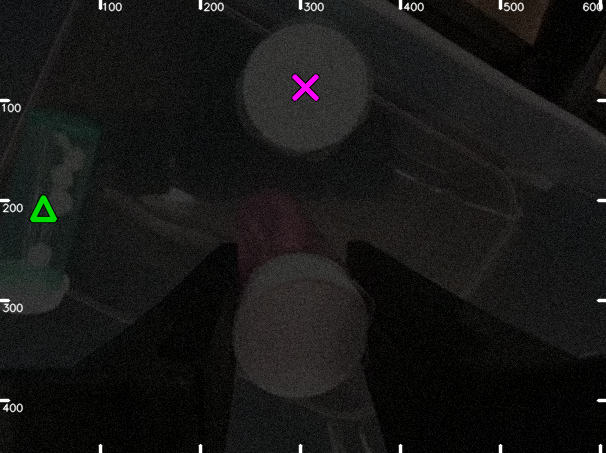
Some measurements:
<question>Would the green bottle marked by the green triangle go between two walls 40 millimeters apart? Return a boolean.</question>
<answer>True</answer>
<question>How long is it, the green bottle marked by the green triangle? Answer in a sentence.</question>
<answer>Lengthwise, the green bottle marked by the green triangle comes in at around 67 millimeters.</answer>
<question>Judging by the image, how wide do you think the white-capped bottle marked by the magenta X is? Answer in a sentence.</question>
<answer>The white-capped bottle marked by the magenta X is approximately 26 millimeters in width.</answer>
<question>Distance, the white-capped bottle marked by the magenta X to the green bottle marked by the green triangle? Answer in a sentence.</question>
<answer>distance from the white-capped bottle marked by the magenta X to the green bottle marked by the green triangle is roughly 104 millimeters</answer>
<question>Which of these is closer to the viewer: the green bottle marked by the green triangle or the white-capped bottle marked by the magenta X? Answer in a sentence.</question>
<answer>Measured from the camera, the closer of the green bottle marked by the green triangle and the white-capped bottle marked by the magenta X is the white-capped bottle.</answer>
